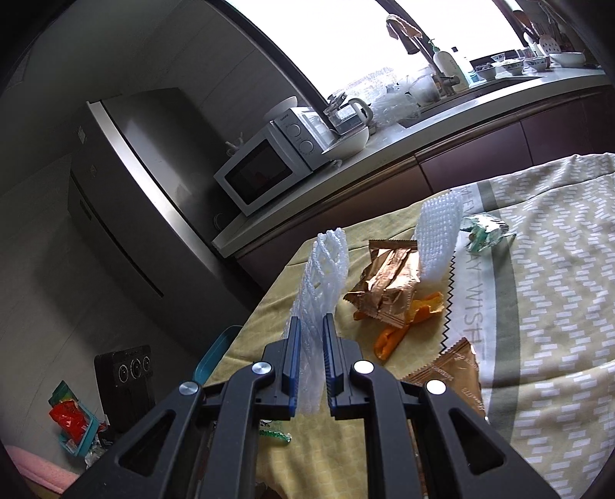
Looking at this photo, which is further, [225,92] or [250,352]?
[225,92]

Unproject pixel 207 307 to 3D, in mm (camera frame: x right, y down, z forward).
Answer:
(-473, 190, 1011)

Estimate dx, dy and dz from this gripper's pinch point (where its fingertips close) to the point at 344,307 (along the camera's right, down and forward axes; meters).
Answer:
(0.045, 0.017, 0.175)

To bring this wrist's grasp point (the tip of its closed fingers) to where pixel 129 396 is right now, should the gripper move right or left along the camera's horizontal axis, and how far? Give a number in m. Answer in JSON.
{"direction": "left", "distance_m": 0.177}

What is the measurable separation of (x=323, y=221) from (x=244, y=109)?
86.1 centimetres

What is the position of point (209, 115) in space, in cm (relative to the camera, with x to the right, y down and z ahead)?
(-56.9, -86.3, 105.5)

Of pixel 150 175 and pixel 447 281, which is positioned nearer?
pixel 447 281

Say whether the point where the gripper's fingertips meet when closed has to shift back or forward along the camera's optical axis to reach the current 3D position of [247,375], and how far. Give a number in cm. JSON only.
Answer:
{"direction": "back", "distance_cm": 5.7}

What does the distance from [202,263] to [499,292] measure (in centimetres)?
88.0

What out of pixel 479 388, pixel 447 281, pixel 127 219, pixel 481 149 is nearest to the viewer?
pixel 479 388

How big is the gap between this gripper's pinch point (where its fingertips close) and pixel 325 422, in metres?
0.127

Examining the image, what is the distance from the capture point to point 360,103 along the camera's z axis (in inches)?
32.42

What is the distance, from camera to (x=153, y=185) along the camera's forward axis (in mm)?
726

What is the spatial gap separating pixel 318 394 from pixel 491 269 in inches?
8.40

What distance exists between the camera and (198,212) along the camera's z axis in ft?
2.874

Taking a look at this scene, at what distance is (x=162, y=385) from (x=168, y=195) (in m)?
1.287

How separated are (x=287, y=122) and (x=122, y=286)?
1.433m

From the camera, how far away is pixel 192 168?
909 mm

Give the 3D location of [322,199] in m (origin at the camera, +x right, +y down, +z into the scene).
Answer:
(0.037, -0.193, 0.653)

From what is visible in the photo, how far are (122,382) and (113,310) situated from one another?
151.8 cm

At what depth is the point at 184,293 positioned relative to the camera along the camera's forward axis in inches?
39.19

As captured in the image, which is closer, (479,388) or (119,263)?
(479,388)

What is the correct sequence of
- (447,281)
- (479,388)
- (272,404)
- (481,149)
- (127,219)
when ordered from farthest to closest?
(127,219) → (481,149) → (447,281) → (479,388) → (272,404)

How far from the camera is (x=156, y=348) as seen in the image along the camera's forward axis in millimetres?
1323

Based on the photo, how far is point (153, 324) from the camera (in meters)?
1.363

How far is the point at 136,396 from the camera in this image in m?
0.167

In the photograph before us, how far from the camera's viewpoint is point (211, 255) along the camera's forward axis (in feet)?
2.849
